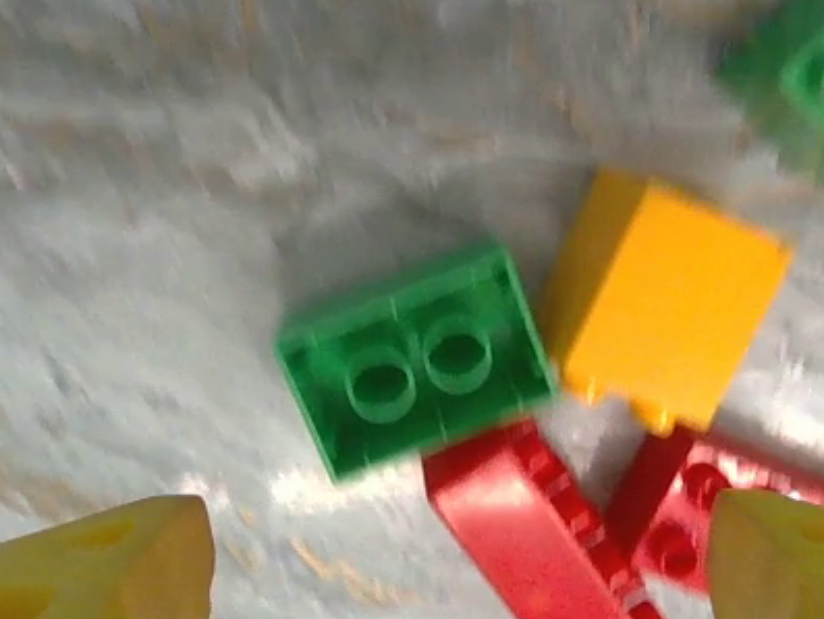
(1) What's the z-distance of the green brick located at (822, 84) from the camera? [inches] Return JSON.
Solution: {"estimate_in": 5.7}
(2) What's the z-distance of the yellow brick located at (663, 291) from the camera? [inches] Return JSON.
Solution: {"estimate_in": 5.9}
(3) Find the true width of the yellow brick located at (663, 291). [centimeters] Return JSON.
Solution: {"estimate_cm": 4.1}
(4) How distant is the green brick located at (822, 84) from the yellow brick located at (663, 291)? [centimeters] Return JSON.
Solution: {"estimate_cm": 4.7}
